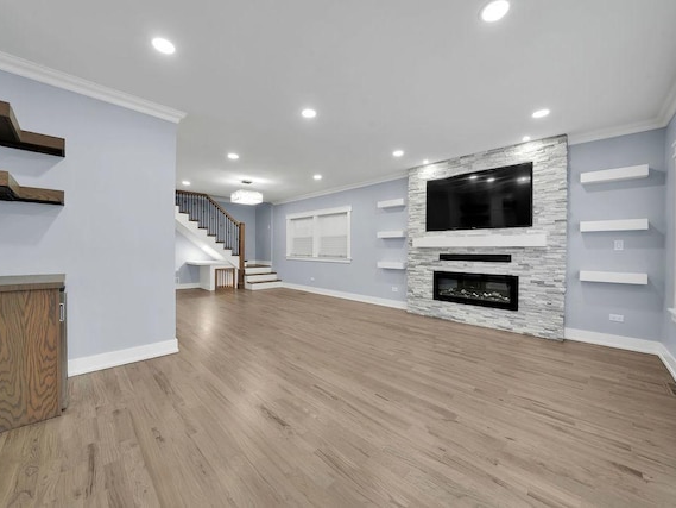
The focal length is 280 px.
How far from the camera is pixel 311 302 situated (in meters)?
6.46

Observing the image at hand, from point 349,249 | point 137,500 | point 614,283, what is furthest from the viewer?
point 349,249

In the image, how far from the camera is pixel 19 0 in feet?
5.54

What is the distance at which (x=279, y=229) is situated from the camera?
9.20 metres

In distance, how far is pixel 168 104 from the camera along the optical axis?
2954 mm

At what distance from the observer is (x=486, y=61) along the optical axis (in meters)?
2.42

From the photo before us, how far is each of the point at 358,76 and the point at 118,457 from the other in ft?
10.9

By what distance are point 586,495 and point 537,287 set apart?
10.8 ft

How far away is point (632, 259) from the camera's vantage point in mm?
3701

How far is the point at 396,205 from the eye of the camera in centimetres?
594

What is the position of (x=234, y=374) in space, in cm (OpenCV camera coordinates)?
(-102, 116, 268)

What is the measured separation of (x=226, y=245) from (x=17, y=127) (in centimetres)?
661

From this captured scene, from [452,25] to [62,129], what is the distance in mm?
3391

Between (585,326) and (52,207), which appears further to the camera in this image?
(585,326)

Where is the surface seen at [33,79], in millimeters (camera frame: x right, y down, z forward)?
(-2682, -1536, 2329)

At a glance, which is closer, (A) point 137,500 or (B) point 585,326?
(A) point 137,500

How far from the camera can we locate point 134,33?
1995 millimetres

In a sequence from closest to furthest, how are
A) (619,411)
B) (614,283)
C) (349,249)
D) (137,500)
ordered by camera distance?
(137,500) → (619,411) → (614,283) → (349,249)

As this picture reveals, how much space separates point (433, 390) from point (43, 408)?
2.95 metres

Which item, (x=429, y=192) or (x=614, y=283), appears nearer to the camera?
(x=614, y=283)

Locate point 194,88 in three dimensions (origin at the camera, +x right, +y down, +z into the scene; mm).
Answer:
(-1431, -1631, 2700)

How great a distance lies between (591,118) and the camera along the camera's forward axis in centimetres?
352

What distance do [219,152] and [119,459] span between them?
4.27 meters
